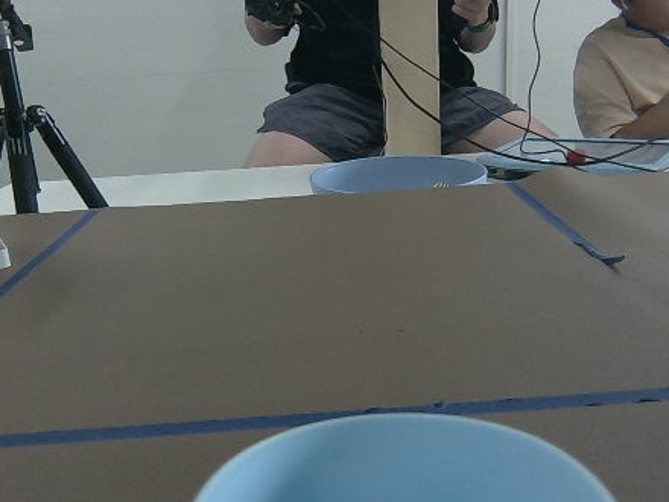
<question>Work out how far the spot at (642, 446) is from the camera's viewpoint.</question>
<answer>10.7 inches.</answer>
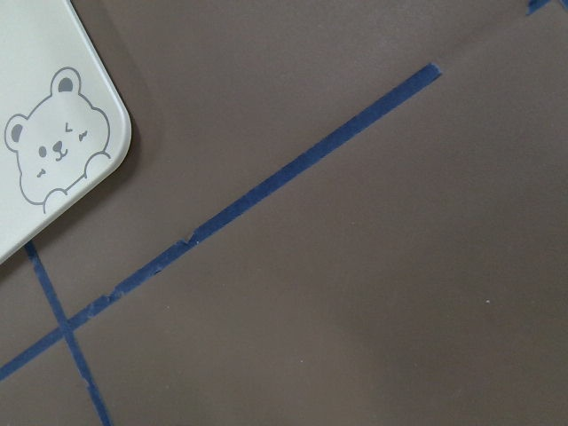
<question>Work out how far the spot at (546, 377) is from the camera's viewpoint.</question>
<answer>8.4 inches.</answer>
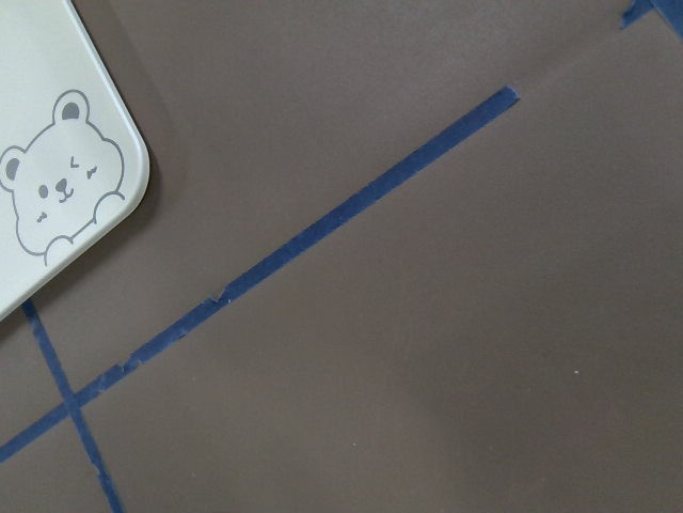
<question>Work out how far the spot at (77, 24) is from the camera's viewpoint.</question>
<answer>12.5 inches.</answer>
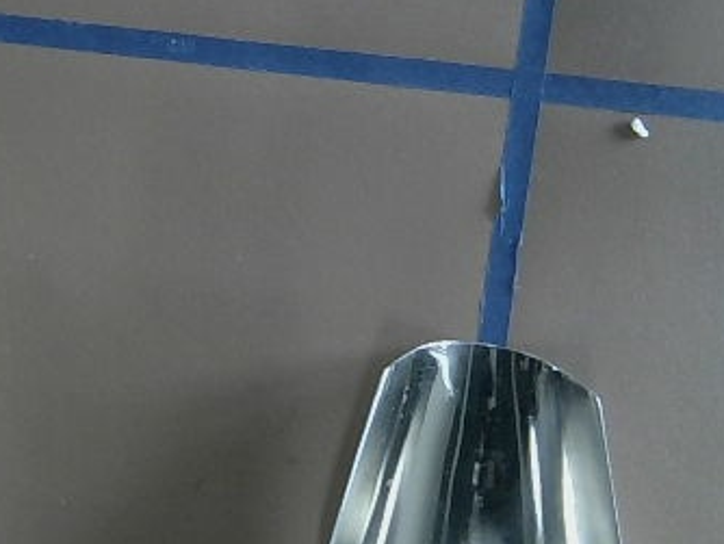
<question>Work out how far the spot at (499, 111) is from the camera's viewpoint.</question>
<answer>13.8 inches.</answer>
